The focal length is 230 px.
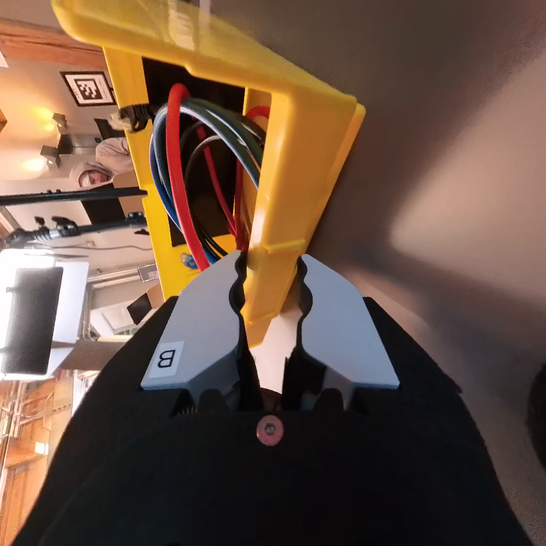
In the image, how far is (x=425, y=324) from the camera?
0.326ft

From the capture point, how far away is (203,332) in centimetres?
7.7

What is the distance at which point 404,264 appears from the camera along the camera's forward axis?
10.3cm

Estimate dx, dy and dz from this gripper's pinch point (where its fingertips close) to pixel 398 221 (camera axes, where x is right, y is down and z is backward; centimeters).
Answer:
(5.6, -1.3, 4.3)

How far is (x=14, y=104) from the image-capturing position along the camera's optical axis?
4414mm

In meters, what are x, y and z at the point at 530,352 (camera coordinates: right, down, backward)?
(0.080, 0.025, -0.071)

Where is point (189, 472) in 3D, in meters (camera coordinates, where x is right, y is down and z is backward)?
(-0.016, 0.038, -0.044)

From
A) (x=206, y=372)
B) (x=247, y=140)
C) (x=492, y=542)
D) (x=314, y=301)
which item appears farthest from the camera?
(x=247, y=140)

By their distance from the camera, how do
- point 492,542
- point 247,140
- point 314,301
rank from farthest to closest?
point 247,140
point 314,301
point 492,542

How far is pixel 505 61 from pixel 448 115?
0.016m

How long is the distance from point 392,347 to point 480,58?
90mm

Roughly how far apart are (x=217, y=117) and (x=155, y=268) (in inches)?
159.66

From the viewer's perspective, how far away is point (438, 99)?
7.9cm

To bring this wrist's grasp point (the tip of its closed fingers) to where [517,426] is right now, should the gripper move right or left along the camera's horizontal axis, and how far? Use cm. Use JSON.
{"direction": "right", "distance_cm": 8.4}

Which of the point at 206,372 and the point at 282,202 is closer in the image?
the point at 206,372

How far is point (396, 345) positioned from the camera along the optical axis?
7.3cm

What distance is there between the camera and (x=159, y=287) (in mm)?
2587

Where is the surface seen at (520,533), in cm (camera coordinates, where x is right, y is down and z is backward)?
(4.3, 4.5, -4.0)

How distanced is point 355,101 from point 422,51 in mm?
25

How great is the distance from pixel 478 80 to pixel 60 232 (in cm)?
72.5

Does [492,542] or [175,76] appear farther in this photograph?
[175,76]

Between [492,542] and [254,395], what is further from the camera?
[254,395]

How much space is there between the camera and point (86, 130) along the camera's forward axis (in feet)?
16.199

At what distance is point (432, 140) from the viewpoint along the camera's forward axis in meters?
0.083

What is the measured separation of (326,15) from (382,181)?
88mm

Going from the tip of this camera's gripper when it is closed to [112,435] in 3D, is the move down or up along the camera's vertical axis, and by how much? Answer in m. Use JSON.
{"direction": "down", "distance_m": 0.047}

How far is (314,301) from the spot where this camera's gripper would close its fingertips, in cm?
5.9
